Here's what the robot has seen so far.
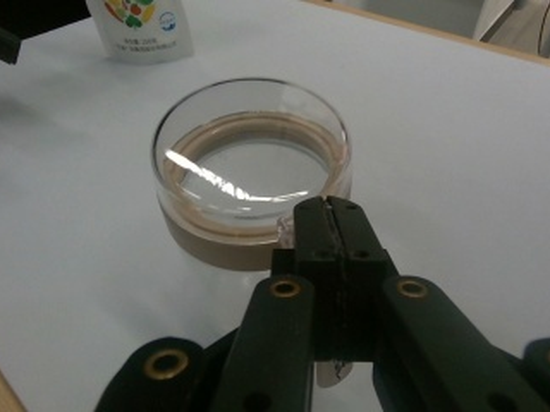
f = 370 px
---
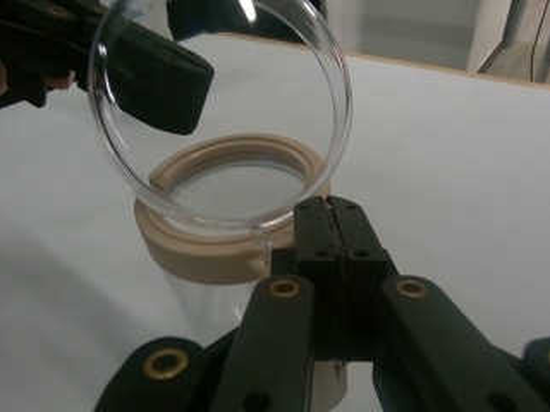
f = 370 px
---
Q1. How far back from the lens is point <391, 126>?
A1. 35.7 cm

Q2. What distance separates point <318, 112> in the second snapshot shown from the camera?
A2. 39.8 cm

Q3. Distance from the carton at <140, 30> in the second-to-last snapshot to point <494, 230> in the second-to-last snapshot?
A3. 37.4 cm

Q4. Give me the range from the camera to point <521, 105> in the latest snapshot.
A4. 36.3 cm

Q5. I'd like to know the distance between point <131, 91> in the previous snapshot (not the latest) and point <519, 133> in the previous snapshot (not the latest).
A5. 36.3 cm

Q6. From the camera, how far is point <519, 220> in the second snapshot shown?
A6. 24.6 cm

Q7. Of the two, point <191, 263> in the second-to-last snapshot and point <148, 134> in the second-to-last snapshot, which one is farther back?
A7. Point <148, 134> in the second-to-last snapshot

